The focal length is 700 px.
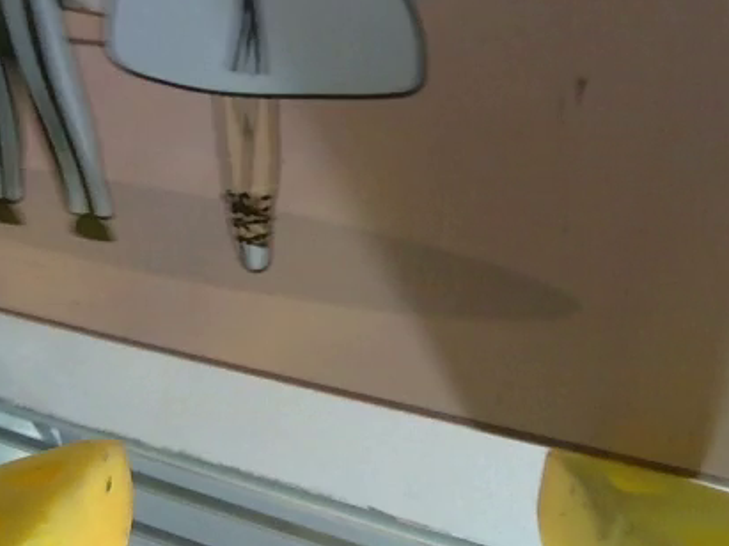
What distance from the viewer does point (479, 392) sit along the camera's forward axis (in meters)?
0.082

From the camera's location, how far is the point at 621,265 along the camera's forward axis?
0.068 metres

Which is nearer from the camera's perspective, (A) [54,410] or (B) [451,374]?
(B) [451,374]

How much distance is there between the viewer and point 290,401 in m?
0.220

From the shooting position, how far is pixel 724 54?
0.187ft

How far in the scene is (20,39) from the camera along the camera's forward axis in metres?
0.074

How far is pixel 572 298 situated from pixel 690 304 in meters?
0.011

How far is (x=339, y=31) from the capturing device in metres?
0.063

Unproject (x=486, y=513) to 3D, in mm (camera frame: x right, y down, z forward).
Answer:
(37, 73, 219)

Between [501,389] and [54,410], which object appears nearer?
[501,389]

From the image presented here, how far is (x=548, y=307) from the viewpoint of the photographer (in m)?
0.073

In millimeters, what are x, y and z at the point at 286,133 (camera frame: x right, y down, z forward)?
(-8, -14, 71)

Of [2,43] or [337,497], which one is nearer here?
[2,43]

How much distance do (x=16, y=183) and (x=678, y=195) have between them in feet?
0.251

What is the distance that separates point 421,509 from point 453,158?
18.2cm

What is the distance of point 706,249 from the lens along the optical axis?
2.58 inches

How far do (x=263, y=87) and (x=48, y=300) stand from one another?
0.050m

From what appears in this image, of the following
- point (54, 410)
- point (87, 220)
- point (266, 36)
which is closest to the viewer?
point (266, 36)

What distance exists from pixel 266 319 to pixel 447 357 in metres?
0.022

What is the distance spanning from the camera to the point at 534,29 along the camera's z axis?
0.193 feet

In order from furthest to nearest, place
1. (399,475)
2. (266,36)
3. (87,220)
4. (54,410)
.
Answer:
(54,410) > (399,475) > (87,220) > (266,36)

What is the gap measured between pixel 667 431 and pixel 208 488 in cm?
21.0

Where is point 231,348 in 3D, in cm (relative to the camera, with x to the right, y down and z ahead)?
(-1.7, 1.0, 9.0)
